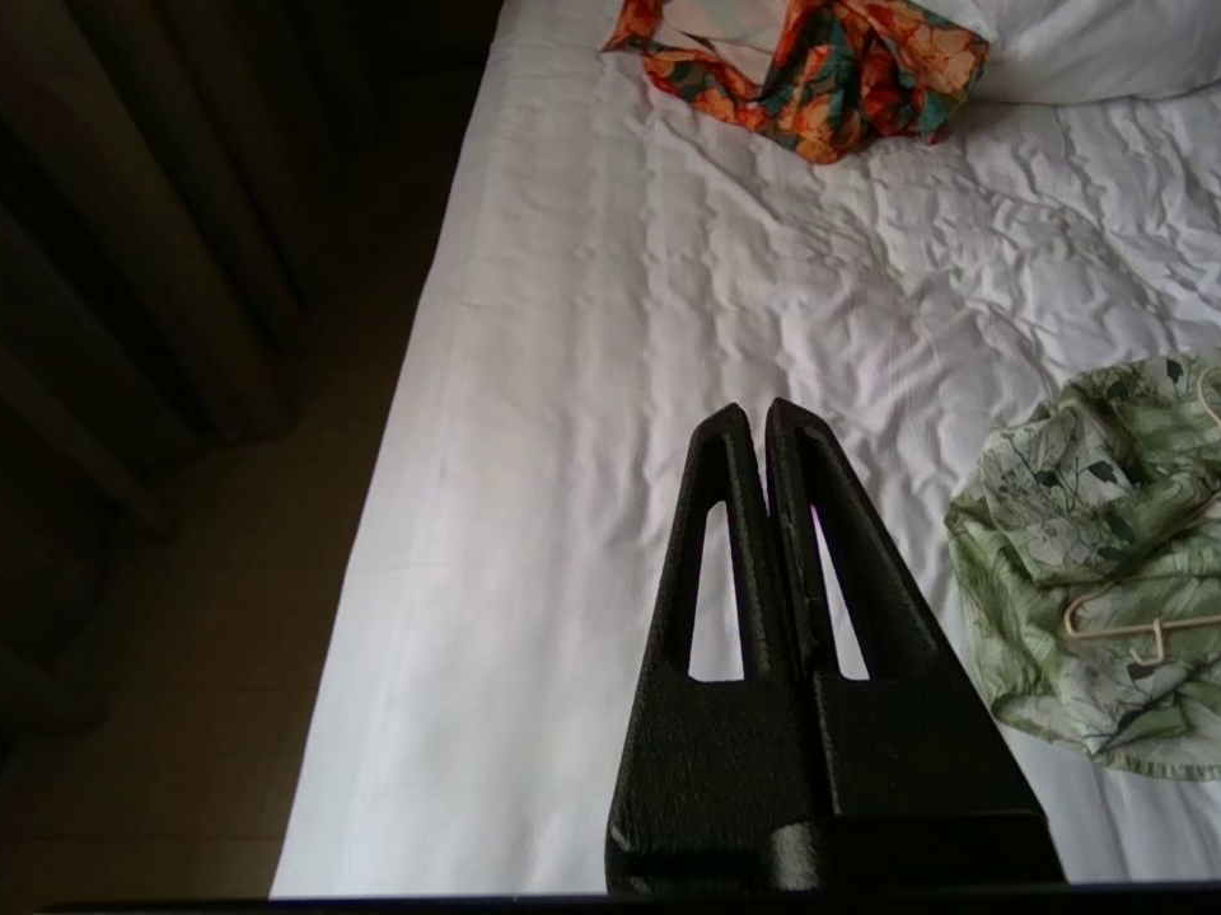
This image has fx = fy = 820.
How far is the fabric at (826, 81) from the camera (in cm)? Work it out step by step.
Actual span ≈ 36.6 cm
Edges: (653, 81), (972, 81)
Span in pixels = 972 - 653 = 319 px
Distance from the camera = focal length · actual span / span in pixels = 820 · 36.6 / 319 = 94.1 cm
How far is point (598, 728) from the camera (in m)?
0.560
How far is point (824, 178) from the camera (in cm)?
91.8
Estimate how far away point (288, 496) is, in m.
1.348
